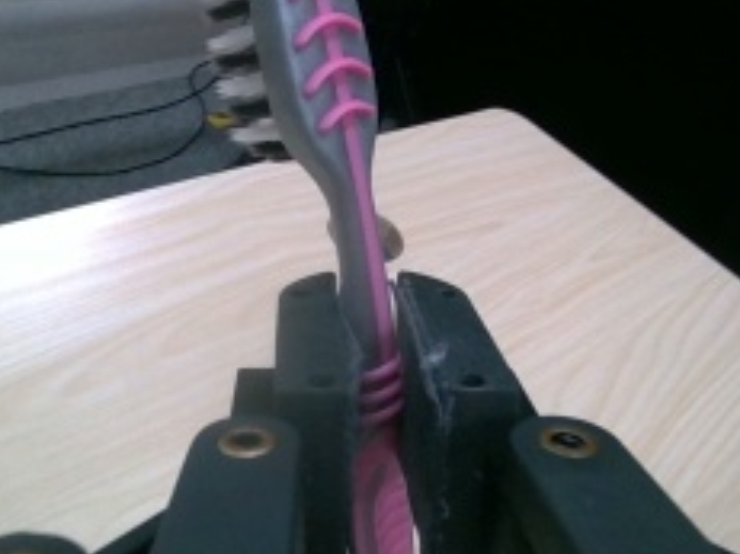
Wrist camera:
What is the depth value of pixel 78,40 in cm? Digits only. 171.0
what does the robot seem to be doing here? It seems to be holding or moving a grey and pink toothbrush above a table.
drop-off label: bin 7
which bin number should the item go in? It should go in bin 7.
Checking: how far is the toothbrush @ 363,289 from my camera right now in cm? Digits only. 9.1
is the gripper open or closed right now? It's closed on the item between its jaws.
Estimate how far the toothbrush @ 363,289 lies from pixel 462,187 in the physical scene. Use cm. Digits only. 43.3
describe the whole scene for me Two dark gripper jaws hold a grey and pink toothbrush upright over a pale wood-grain table, with a small roundish brownish thing partly hidden behind its handle. Past the table there's grey carpet with black cables on the left, and a very dark area on the right.
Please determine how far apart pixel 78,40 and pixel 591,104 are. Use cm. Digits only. 132.6
